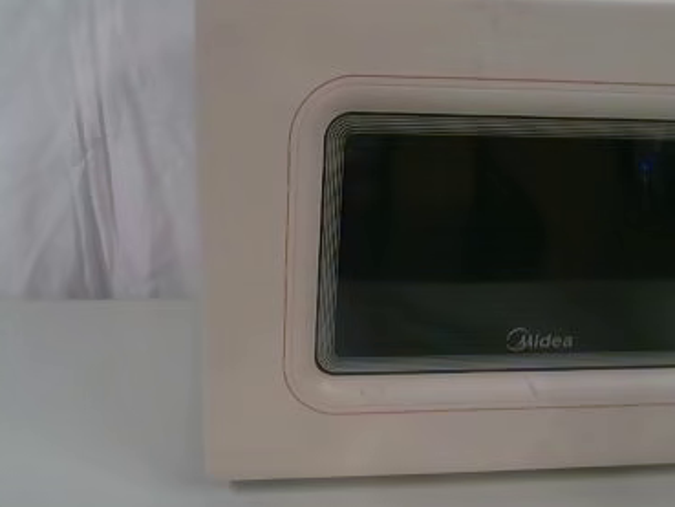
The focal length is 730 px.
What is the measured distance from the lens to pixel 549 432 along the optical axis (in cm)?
38.8

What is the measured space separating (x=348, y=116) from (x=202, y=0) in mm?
76

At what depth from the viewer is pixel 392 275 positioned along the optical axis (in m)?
0.349

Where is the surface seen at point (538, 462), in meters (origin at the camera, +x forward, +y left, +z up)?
(0.396, -0.110, -0.115)

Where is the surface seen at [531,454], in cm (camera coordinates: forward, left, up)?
(39.3, -10.6, -11.0)

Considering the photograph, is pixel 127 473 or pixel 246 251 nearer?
pixel 246 251

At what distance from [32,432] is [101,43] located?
350 mm

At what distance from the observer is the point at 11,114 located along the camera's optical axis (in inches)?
24.87

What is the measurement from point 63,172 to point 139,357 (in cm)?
22.2

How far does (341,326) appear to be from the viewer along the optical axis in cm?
35.5

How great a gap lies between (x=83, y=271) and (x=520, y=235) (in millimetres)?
470

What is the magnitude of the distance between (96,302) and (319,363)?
0.328 meters

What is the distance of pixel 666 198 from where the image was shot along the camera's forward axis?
13.98 inches

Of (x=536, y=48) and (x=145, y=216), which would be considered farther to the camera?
(x=145, y=216)

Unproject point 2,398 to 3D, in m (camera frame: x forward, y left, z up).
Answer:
(0.465, 0.222, -0.096)

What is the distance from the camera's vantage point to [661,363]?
0.388m

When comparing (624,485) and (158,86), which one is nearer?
(624,485)

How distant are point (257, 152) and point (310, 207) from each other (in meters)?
0.035

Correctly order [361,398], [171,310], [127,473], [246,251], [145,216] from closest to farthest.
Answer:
[246,251] < [361,398] < [127,473] < [171,310] < [145,216]

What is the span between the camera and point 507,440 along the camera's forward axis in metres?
0.387

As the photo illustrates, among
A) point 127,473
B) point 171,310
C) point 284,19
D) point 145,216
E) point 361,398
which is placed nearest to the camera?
point 284,19

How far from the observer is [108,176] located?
660mm

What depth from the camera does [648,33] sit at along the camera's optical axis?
0.322 meters
